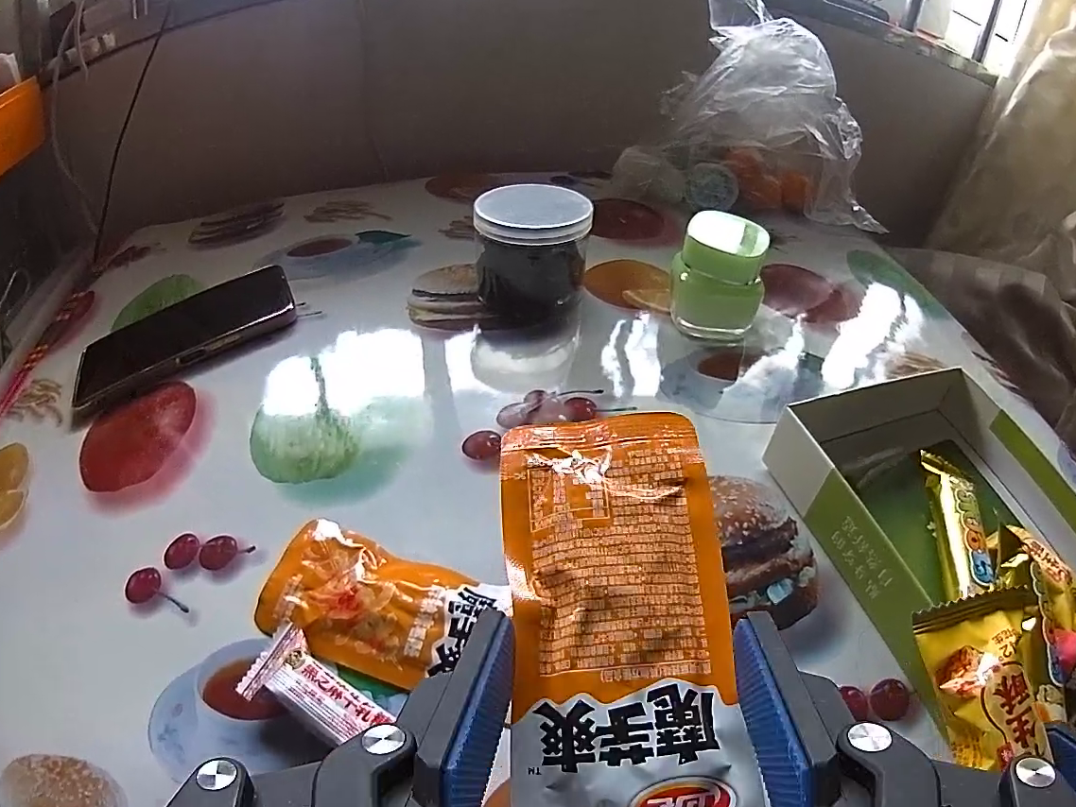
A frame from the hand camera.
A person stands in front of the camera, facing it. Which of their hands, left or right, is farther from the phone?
left
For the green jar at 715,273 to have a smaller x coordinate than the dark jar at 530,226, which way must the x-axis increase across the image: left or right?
left
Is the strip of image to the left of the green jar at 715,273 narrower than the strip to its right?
no
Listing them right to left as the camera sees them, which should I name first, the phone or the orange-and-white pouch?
the orange-and-white pouch
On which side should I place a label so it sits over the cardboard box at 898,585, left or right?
right
